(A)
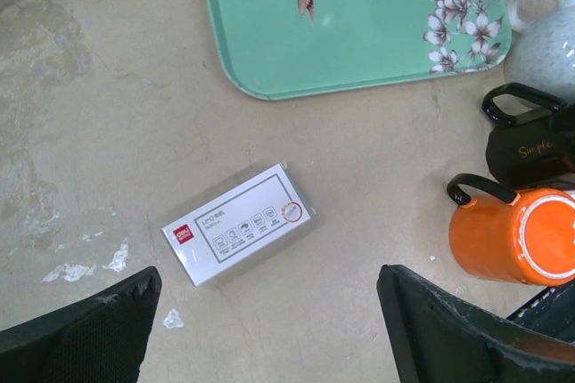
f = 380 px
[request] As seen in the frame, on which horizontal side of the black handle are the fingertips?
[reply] Left
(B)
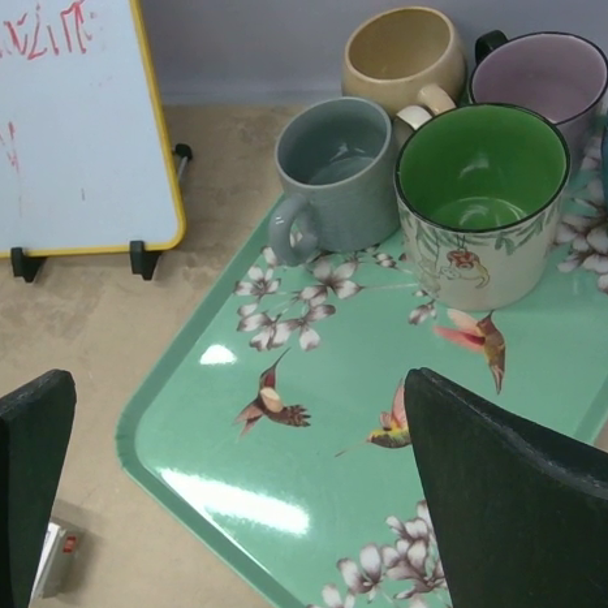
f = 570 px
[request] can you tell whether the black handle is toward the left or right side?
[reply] Right
